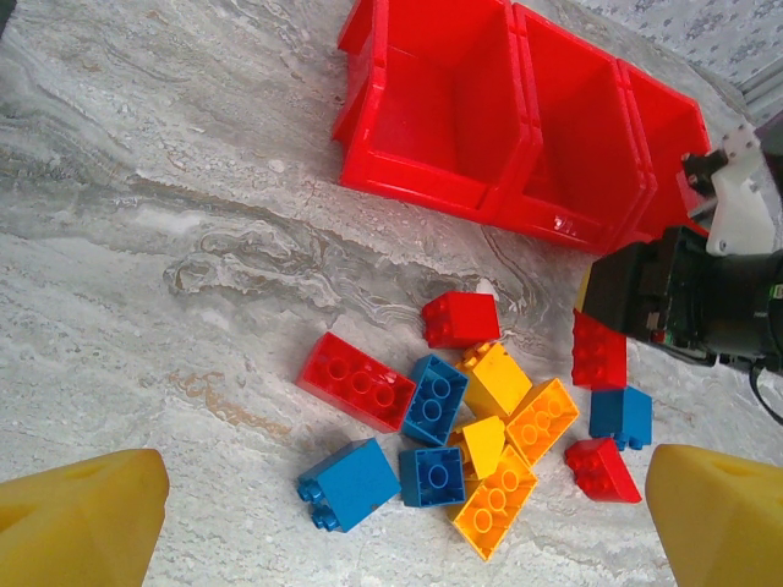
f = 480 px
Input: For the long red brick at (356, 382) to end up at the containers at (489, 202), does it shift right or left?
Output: Right
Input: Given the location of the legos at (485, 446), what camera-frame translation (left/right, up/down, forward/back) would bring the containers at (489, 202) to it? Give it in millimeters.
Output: Left by 14 mm; down by 160 mm; back by 56 mm
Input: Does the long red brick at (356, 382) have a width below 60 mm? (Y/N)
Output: Y
